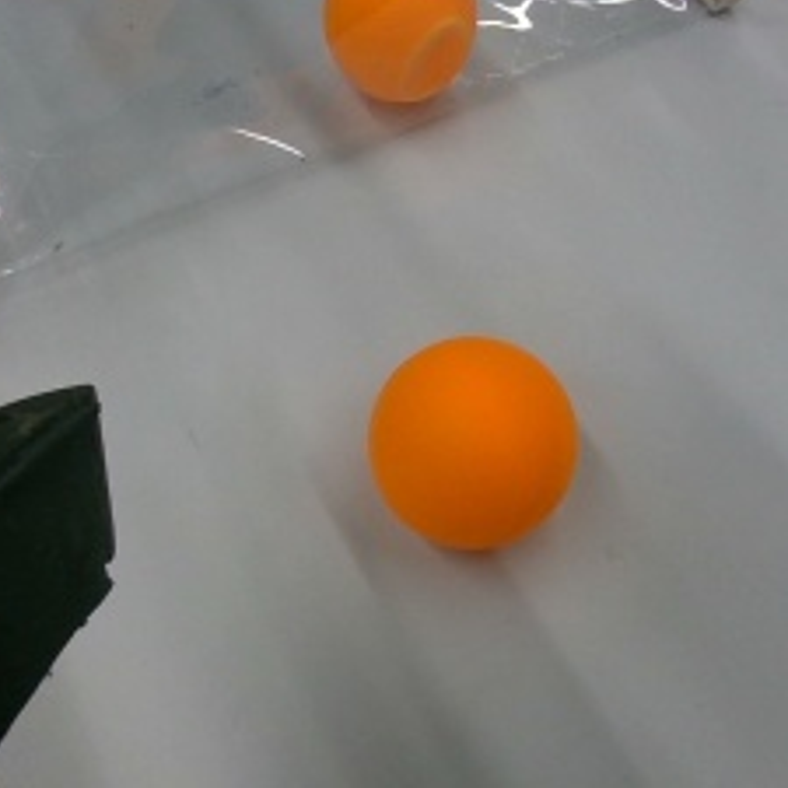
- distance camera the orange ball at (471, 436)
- 13.1 centimeters.
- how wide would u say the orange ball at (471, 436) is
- 3.8 centimeters.
